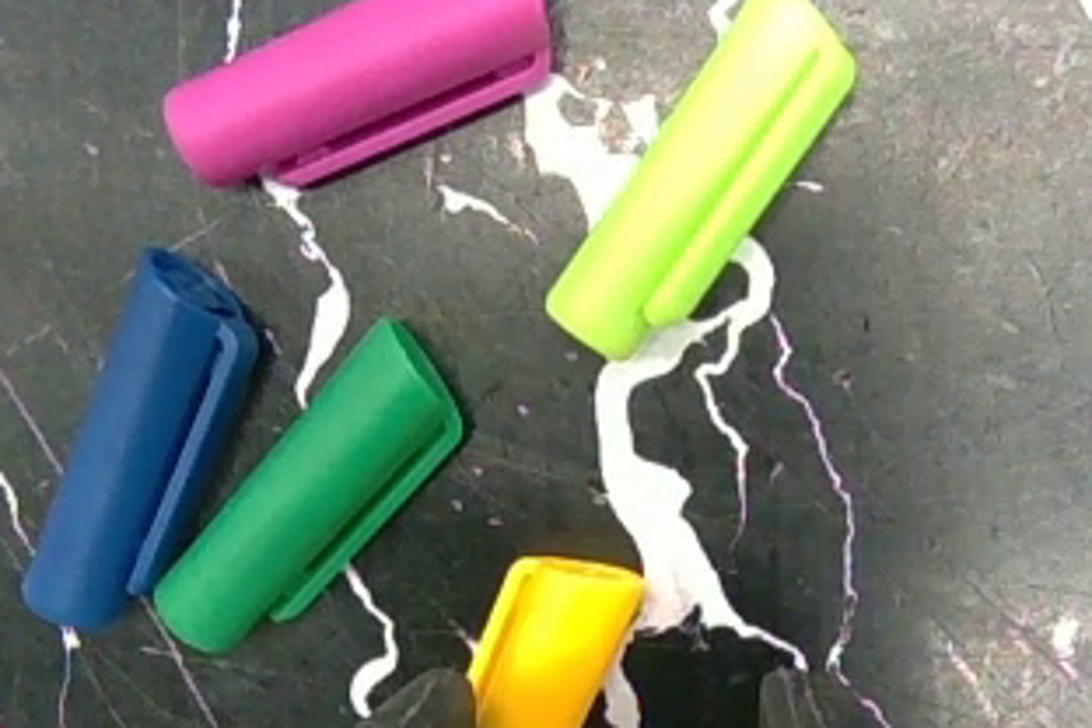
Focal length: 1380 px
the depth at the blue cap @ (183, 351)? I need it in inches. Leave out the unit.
5.7

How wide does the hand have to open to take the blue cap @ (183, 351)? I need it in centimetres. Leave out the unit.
1.4

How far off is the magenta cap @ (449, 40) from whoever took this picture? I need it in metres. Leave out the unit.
0.135

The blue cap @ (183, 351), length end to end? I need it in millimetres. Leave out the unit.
41

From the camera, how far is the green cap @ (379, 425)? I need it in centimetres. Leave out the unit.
14.4

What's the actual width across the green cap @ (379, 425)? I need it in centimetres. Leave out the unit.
1.4

